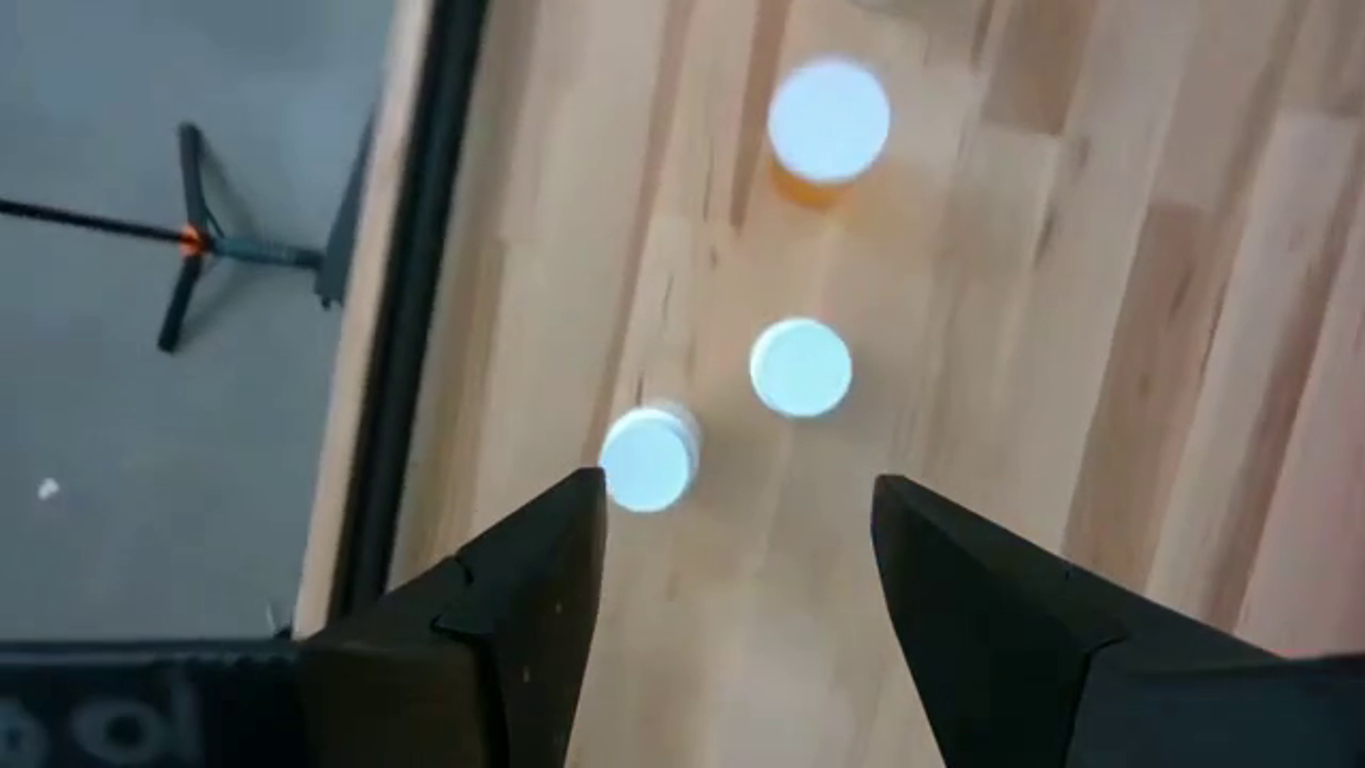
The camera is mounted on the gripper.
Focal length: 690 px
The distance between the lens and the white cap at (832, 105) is 10 inches.
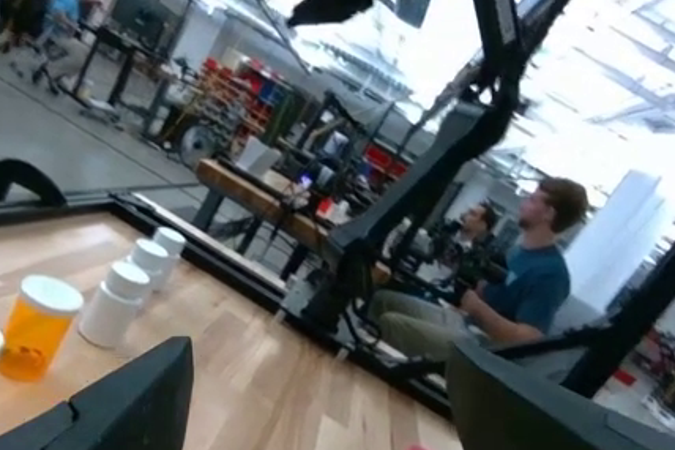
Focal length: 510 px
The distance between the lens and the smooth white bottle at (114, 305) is 18 inches.
